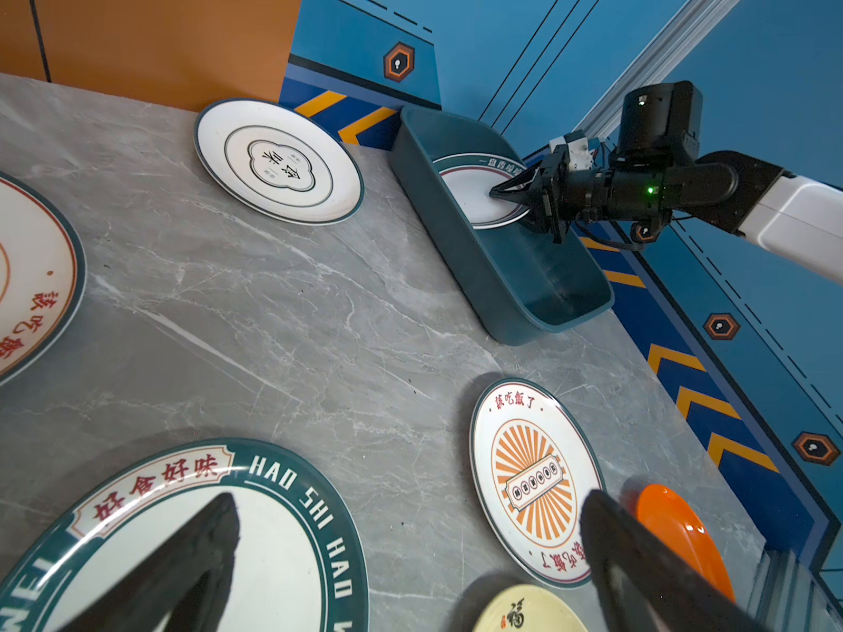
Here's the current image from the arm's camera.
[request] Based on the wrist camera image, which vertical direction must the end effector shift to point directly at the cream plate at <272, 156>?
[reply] up
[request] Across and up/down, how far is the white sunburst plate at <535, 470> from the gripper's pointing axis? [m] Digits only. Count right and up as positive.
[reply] [0.126, -0.215]
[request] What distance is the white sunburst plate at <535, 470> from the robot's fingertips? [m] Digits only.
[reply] 0.316
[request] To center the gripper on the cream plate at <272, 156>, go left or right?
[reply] left
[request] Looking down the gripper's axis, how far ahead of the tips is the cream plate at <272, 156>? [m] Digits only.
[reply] 0.367
